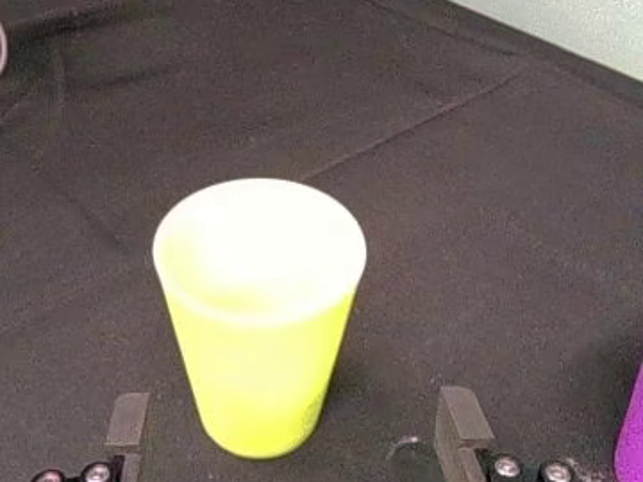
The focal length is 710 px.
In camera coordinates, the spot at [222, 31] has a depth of 50 cm.
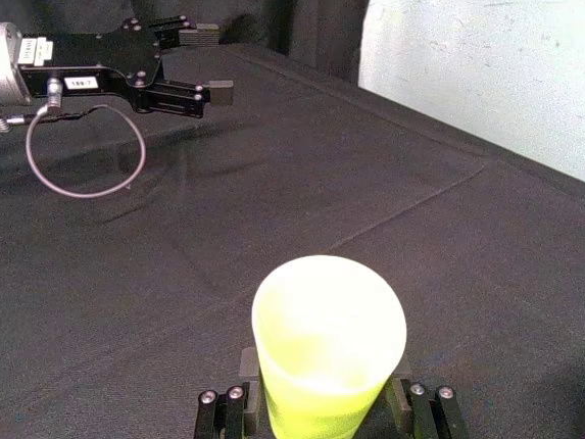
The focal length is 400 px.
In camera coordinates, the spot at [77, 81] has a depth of 30 cm.
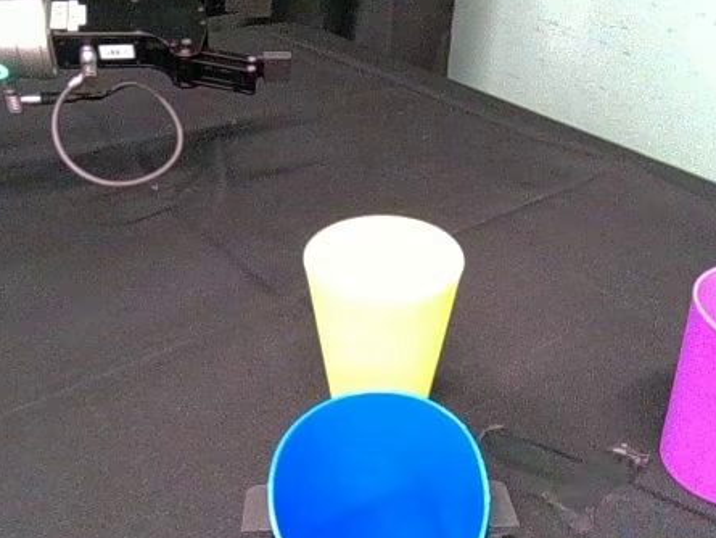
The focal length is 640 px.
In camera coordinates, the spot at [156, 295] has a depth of 37 cm.
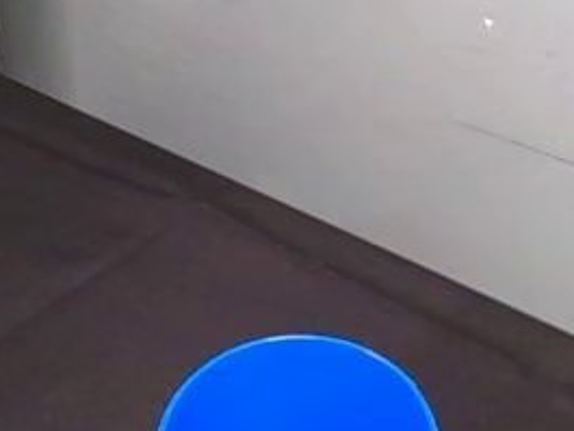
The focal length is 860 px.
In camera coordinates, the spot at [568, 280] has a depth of 71 cm.
